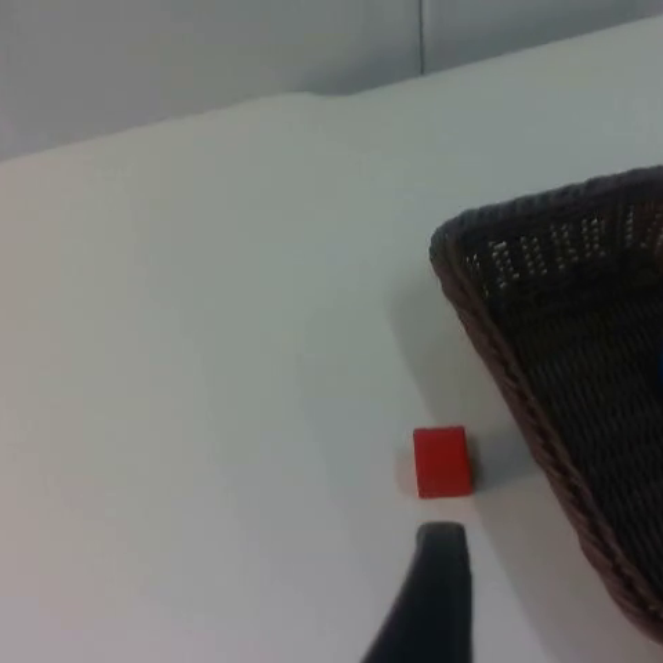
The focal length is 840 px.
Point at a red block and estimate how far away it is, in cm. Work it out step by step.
Pixel: (439, 448)
Opposite edges: (440, 428), (445, 497)
Span in the image = √((445 - 440)² + (497 - 428)²) = 69 px
Real span ≈ 3.8 cm
Distance = focal length · real span / span in the image = 840 · 3.8 / 69 = 46.3 cm
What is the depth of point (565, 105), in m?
0.73
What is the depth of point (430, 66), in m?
0.80
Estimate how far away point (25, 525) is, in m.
0.47
